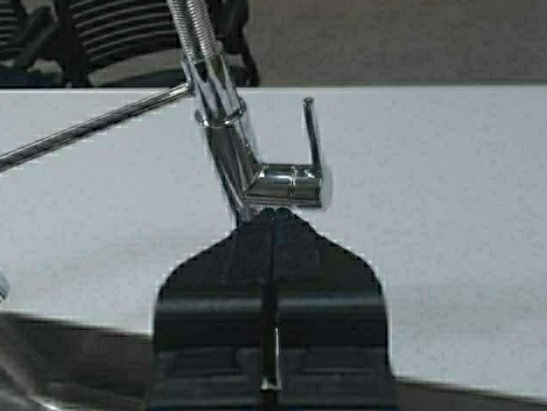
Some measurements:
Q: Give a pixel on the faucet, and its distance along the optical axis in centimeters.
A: column 256, row 171, 44.6 cm
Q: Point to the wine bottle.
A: no wine bottle visible
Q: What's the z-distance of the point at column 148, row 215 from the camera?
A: approx. 62.2 cm
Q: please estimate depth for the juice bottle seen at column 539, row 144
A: not found
